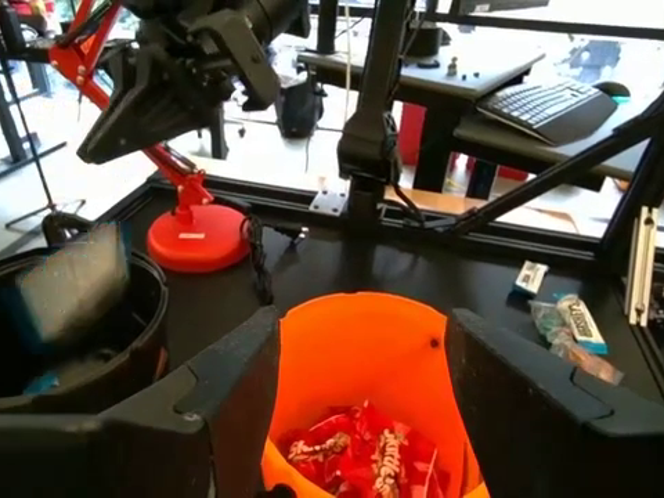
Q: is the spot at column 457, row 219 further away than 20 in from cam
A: yes
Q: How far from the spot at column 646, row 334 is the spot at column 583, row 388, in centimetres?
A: around 60.3 cm
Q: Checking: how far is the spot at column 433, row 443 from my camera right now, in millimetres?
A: around 367 mm
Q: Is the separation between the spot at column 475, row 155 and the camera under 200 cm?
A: yes
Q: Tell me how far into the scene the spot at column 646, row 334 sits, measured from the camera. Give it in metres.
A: around 0.554 m
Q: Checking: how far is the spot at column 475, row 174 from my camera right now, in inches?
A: around 57.9 in
